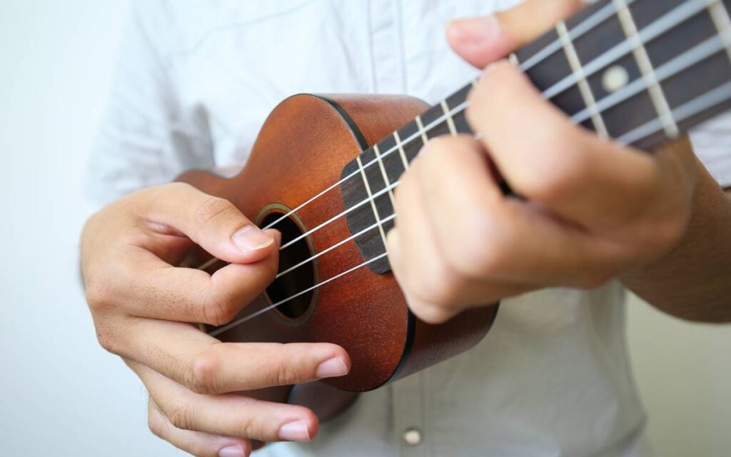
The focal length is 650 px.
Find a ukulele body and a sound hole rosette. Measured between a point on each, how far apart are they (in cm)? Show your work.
Ukulele body: at (353, 296), depth ≈ 24.7 cm
Sound hole rosette: at (288, 260), depth ≈ 30.0 cm
Difference across the image ≈ 3.3 cm
Depth difference = 30.0 − 24.7 = 5.3 cm
Straight-line distance = √(difference across the image² + depth difference²) = √(3.3² + 5.3²) = 6.2 cm
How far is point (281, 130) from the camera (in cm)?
27.8
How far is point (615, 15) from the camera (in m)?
0.16
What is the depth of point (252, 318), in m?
0.30
